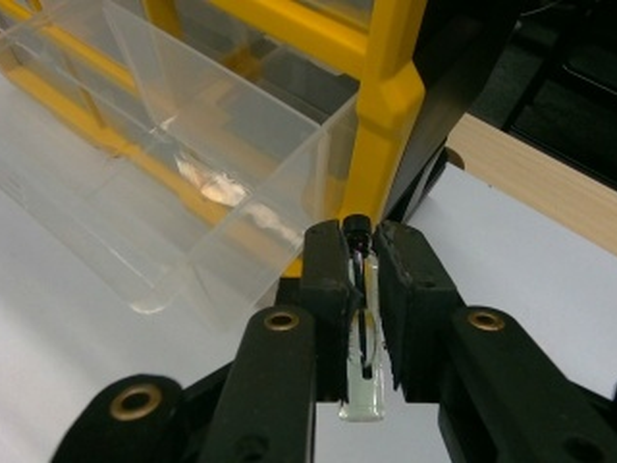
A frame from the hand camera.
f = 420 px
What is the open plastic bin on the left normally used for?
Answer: Storing and sorting small items
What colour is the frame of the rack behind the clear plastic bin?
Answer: The frame is yellow.
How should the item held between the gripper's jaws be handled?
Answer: Grip it gently and keep it upright
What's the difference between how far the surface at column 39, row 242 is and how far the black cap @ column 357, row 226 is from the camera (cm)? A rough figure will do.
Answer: 23 centimetres.
